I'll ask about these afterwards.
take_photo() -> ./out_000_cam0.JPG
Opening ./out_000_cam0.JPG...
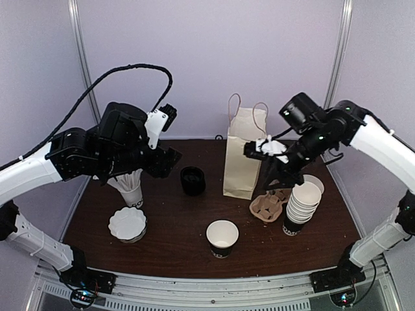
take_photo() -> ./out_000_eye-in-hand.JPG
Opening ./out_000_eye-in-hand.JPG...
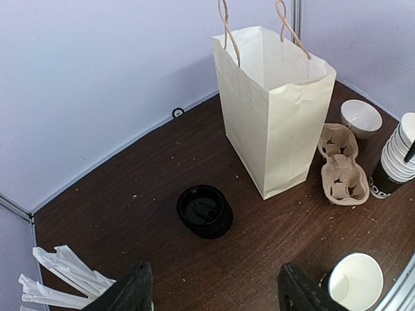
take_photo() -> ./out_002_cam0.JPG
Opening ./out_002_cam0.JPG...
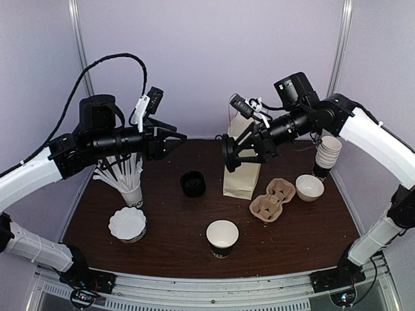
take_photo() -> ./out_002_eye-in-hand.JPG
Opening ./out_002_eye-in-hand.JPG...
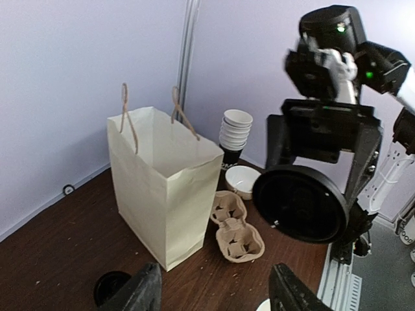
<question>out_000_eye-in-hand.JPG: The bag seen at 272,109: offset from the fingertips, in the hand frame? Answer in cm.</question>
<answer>Right by 7.0 cm, up by 4.0 cm, forward by 19.8 cm.</answer>
